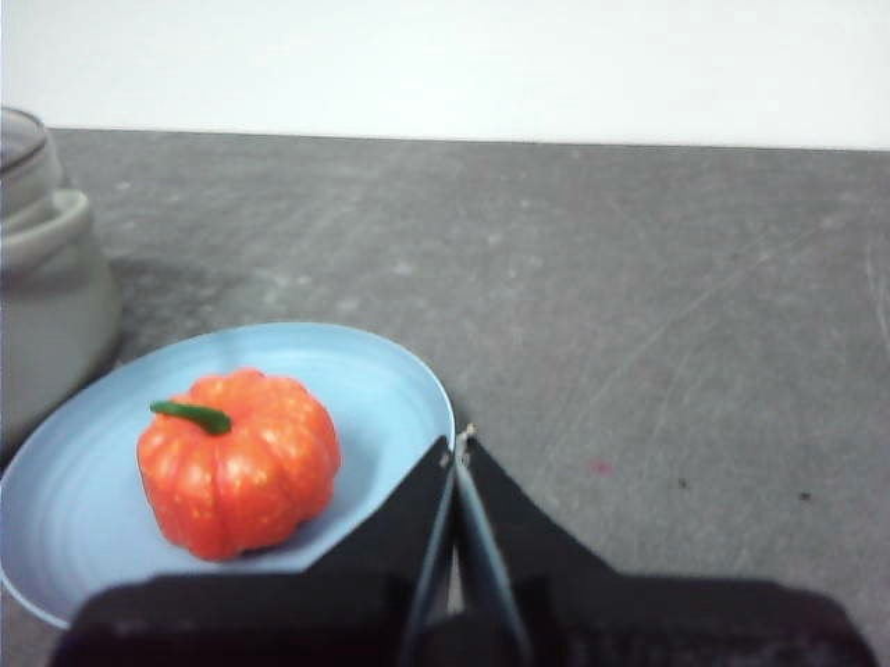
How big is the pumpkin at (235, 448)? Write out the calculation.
True size ≈ 7.9 cm
Opposite edges: (212, 374), (266, 546)
Apparent size = √((266 - 212)² + (546 - 374)²) = 180 px
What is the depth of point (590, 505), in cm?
28.4
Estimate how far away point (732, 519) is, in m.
0.274
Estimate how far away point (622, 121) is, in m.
0.706
